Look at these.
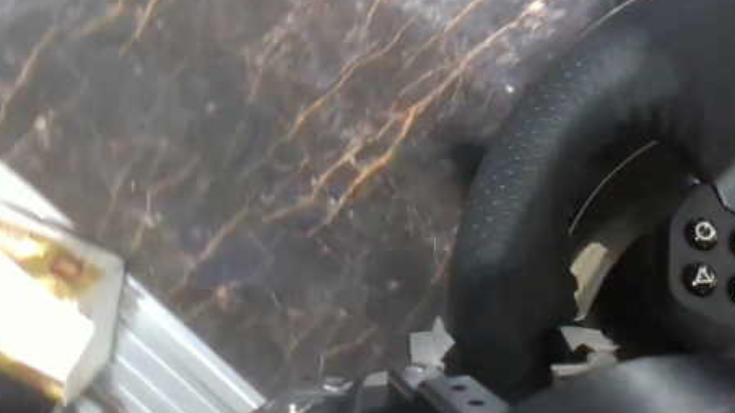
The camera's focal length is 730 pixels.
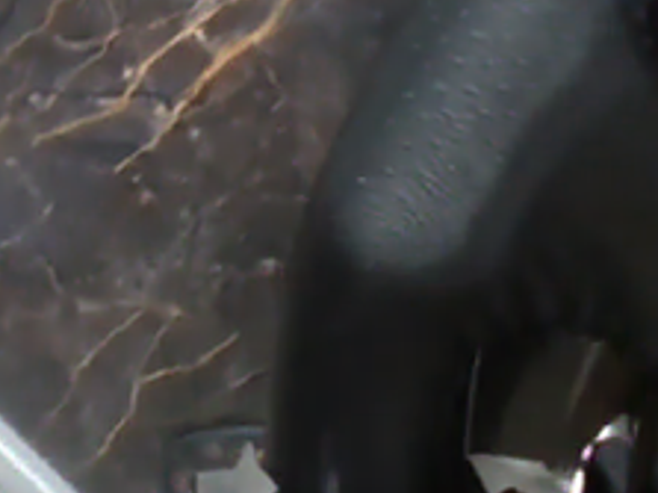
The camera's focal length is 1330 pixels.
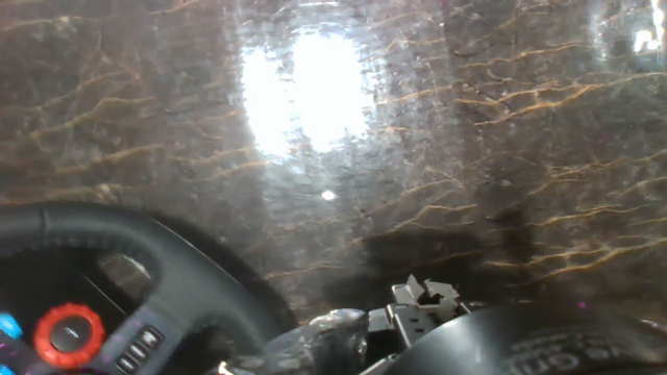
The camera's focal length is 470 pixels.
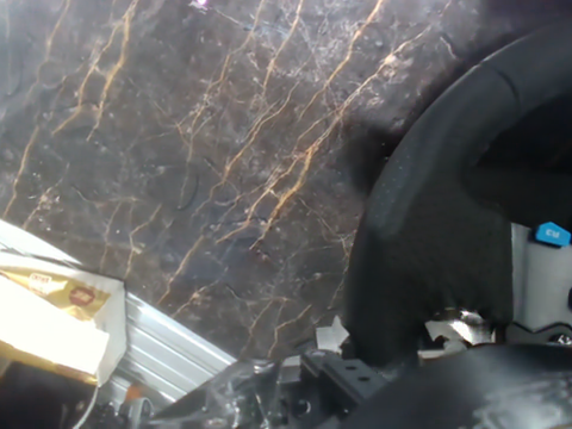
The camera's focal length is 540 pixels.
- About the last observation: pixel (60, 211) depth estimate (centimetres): 44.9
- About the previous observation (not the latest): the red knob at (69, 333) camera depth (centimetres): 28.2
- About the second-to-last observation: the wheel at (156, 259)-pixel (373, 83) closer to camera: wheel at (156, 259)
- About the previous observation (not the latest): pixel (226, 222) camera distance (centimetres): 42.2
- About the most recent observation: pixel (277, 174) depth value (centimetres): 39.0
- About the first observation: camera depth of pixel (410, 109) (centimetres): 38.5
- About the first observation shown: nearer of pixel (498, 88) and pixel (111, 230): pixel (498, 88)
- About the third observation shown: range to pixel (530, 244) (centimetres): 42.1
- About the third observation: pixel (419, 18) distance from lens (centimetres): 40.9
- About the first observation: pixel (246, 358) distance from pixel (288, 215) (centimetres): 11.1
